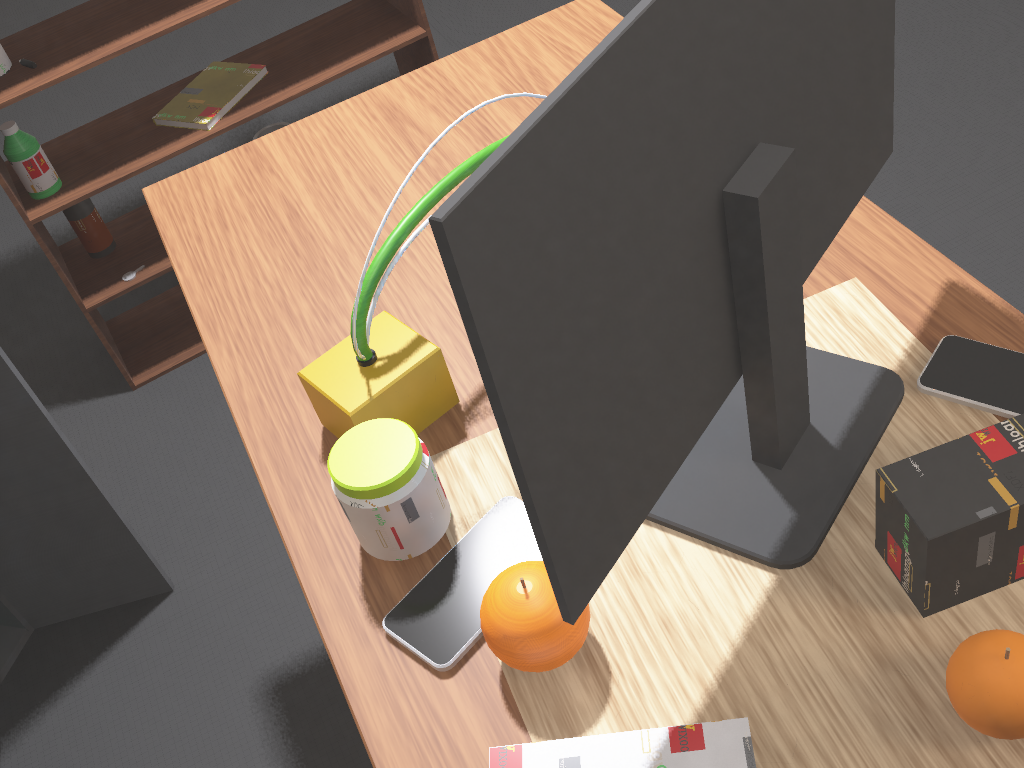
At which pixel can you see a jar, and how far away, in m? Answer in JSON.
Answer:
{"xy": [389, 489], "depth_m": 0.890}

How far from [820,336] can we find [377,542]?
428 millimetres

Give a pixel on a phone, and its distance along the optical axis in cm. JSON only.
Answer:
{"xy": [460, 587], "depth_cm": 91.0}

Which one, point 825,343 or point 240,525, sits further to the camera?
point 240,525

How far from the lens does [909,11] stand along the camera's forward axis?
2.791 metres

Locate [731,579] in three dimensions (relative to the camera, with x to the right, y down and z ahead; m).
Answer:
(0.165, 0.147, 0.871)

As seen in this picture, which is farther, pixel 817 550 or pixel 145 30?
pixel 145 30

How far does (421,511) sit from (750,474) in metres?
0.264

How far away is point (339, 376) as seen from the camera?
101.9 centimetres

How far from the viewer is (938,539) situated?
2.470 feet

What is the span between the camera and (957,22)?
8.904 ft

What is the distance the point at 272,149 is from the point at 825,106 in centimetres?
81.1

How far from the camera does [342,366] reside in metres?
1.027

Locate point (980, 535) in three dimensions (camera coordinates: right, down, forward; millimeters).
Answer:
(309, 100, 764)

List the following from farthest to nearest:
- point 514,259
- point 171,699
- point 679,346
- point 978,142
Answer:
point 978,142 → point 171,699 → point 679,346 → point 514,259

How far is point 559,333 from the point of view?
630mm

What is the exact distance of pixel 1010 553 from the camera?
790 mm

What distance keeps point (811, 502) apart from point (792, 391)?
0.087 m

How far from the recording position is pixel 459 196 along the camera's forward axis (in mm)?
527
